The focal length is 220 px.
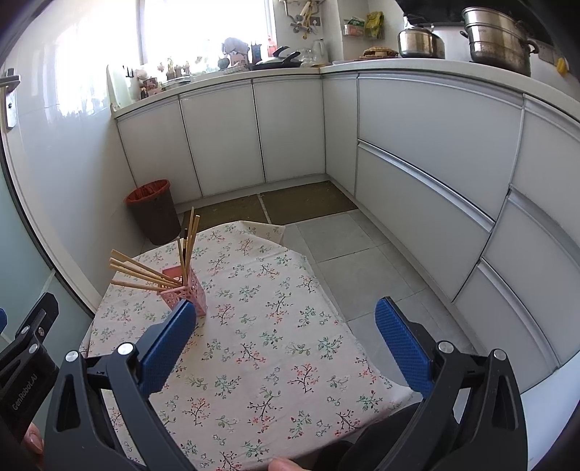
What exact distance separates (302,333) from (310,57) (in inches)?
65.90

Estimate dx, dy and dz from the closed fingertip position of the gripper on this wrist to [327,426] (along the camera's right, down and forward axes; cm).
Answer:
(6.3, 25.8, 12.8)

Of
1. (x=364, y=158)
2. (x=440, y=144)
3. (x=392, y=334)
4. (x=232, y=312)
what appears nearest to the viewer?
(x=392, y=334)

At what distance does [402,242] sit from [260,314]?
66.2 centimetres

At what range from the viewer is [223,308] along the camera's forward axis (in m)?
0.462

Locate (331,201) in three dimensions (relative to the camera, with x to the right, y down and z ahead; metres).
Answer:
(0.268, -0.226, 1.290)

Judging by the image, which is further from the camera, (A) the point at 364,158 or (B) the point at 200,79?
(B) the point at 200,79

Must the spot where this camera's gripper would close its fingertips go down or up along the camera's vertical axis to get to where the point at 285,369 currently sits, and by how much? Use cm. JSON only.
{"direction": "down", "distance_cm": 19.2}

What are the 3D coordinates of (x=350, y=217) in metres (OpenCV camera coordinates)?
(0.342, -0.119, 1.155)

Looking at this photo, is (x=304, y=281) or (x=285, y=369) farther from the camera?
(x=304, y=281)

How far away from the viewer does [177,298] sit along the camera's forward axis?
405 millimetres

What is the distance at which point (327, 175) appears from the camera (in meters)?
1.450

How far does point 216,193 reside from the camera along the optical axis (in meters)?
1.321

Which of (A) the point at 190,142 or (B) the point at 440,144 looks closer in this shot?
(B) the point at 440,144

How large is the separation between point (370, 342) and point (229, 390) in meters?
0.476

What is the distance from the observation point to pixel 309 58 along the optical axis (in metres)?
1.170

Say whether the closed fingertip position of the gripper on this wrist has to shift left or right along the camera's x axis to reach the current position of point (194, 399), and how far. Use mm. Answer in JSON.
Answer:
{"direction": "left", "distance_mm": 166}

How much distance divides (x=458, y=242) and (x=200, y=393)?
0.745 meters

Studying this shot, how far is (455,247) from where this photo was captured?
1.746 feet

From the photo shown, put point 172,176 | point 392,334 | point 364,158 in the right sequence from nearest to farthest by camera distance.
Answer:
point 392,334 → point 364,158 → point 172,176

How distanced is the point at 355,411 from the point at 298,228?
0.909 meters

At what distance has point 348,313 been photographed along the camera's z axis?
0.712m

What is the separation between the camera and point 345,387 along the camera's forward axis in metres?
0.306

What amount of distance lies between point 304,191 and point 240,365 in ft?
3.903

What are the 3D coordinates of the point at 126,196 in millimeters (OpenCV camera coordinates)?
(-879, -237, 982)

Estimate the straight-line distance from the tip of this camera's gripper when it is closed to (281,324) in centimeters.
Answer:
32.3

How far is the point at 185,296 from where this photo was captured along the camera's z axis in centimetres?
40.7
